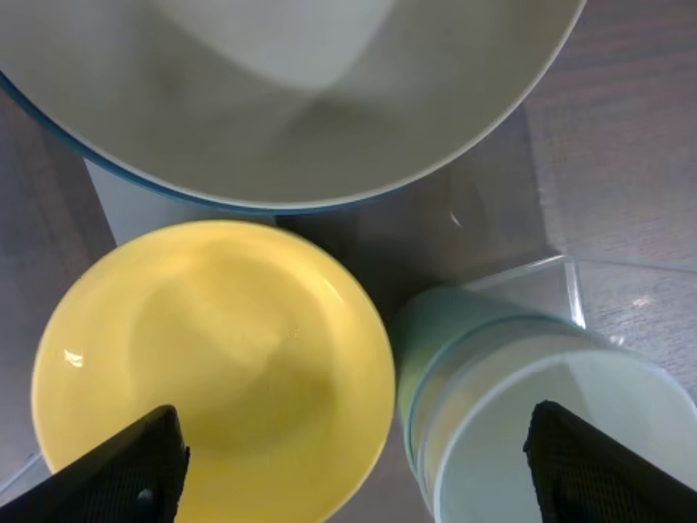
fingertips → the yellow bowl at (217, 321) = 0.112 meters
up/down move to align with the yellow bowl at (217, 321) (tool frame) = down by 0.033 meters
